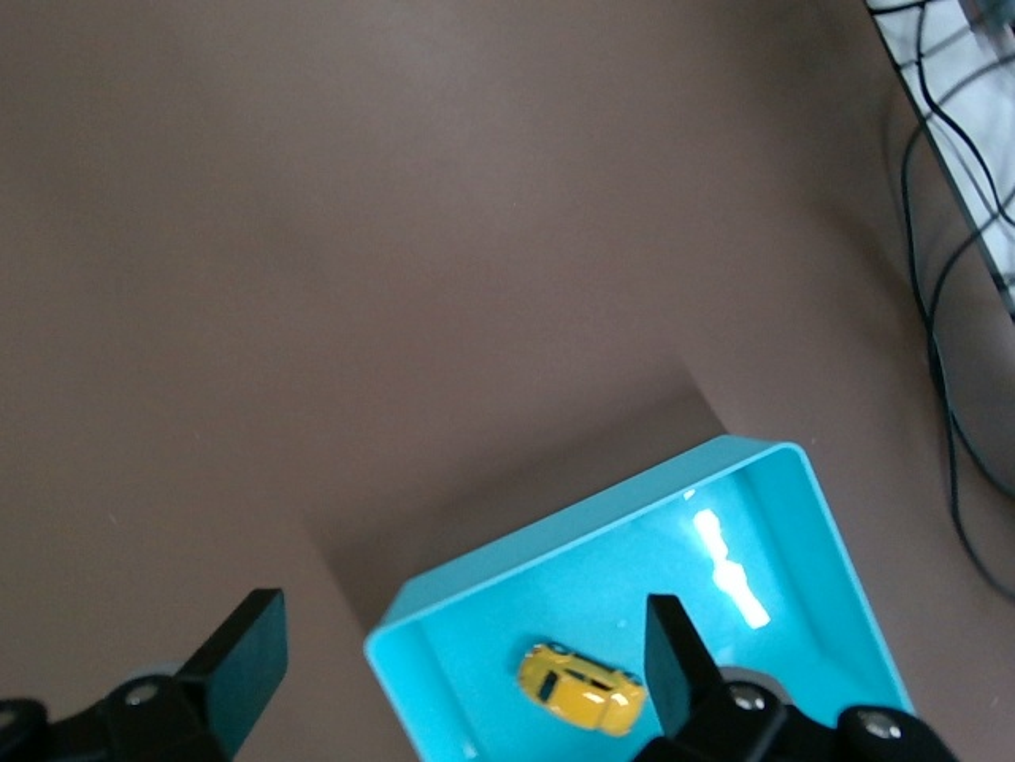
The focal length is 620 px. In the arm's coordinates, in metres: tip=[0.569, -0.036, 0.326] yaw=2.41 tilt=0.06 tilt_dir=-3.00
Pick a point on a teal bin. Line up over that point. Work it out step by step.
Teal bin: pixel (723, 527)
Where the gripper would land: (477, 430)
Gap right in the picture ≈ 0.204 m
Gap up in the picture ≈ -0.085 m
Picture right, in the arm's axes = (cos(yaw), sin(yaw)) = (cos(2.41), sin(2.41)) = (-0.744, 0.668)
Picture up, in the arm's axes = (-sin(yaw), cos(yaw)) = (-0.668, -0.744)
Move = gap right × picture right + gap up × picture up = 0.204 × (-0.744, 0.668) + (-0.085) × (-0.668, -0.744) = (-0.095, 0.200) m
New position = tip + move = (0.569, -0.036) + (-0.095, 0.200) = (0.474, 0.164) m
Length of the move = √((-0.095)² + 0.200²) = 0.221 m
Lined up before the move (within 0.02 m)? 0.221 ≥ 0.02, so no
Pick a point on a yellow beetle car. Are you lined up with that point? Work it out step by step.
Yellow beetle car: pixel (597, 697)
Where the gripper would land: (477, 430)
Gap right in the picture ≈ 0.091 m
Gap up in the picture ≈ -0.210 m
Picture right, in the arm's axes = (cos(yaw), sin(yaw)) = (cos(2.41), sin(2.41)) = (-0.744, 0.668)
Picture up, in the arm's axes = (-sin(yaw), cos(yaw)) = (-0.668, -0.744)
Move = gap right × picture right + gap up × picture up = 0.091 × (-0.744, 0.668) + (-0.210) × (-0.668, -0.744) = (0.073, 0.217) m
New position = tip + move = (0.569, -0.036) + (0.073, 0.217) = (0.642, 0.181) m
Length of the move = √(0.073² + 0.217²) = 0.229 m
Lined up (within 0.02 m)? 0.229 ≥ 0.02, so no
